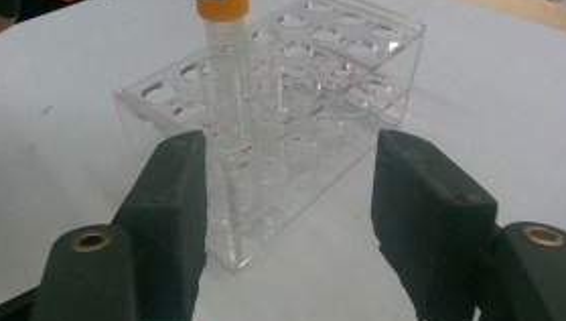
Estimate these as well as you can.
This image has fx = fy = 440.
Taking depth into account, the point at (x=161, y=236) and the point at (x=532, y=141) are 28 centimetres apart.
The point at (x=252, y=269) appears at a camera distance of 22 centimetres.
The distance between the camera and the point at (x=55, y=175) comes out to 27 centimetres.
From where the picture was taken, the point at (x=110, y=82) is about 34 centimetres away.
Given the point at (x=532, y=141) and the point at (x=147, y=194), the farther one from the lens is the point at (x=532, y=141).
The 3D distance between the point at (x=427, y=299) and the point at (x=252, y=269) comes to 15 centimetres.
